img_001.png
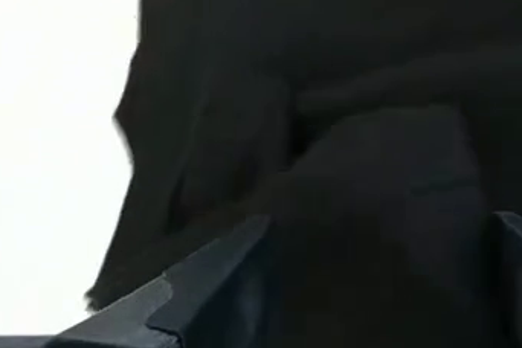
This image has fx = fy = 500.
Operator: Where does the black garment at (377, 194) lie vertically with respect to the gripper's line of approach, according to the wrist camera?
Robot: Up by 0.009 metres.
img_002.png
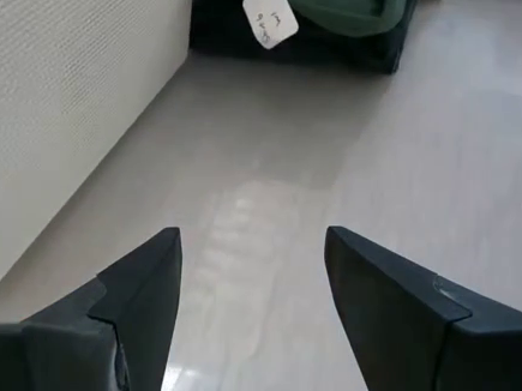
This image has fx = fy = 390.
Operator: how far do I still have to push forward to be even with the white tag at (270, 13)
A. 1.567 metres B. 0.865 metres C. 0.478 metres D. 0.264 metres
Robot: D.
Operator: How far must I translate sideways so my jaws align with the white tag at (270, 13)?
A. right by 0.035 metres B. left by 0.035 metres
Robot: A.
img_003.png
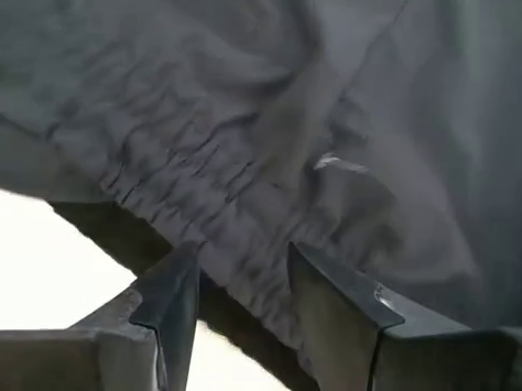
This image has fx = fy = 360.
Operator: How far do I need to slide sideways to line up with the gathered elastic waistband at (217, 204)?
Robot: Left by 0.007 metres.
